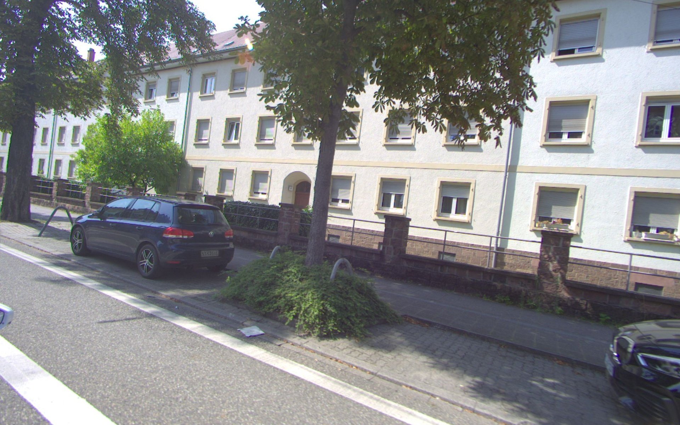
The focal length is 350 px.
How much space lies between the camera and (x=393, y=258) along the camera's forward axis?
9067 mm

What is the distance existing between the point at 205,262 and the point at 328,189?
2956mm

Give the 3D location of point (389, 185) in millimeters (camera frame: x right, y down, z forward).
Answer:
(2194, -1598, 15904)

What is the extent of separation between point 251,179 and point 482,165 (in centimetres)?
1237

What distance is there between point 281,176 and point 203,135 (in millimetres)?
7397

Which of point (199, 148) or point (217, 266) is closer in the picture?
point (217, 266)

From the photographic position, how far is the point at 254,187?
20.0 metres

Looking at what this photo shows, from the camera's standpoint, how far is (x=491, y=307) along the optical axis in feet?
22.9

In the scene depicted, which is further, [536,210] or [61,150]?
[61,150]

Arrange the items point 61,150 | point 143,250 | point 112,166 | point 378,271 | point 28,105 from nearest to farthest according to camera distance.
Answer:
point 143,250 < point 378,271 < point 28,105 < point 112,166 < point 61,150

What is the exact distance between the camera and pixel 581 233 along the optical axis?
12048mm

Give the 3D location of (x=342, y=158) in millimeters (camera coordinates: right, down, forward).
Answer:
(57, -2979, 17013)

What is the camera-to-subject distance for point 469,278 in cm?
809

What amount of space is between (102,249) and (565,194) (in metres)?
14.1

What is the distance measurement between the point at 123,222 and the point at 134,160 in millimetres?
15025

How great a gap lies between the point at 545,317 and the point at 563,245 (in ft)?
5.11

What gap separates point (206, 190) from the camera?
21880 mm

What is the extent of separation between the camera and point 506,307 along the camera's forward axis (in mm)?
7129

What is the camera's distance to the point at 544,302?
7261 mm

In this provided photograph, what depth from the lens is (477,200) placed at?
1379cm

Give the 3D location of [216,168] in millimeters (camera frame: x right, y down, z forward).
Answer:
(-7687, -3158, 21552)

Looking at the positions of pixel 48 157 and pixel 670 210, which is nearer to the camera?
pixel 670 210

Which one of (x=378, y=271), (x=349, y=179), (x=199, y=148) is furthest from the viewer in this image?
(x=199, y=148)
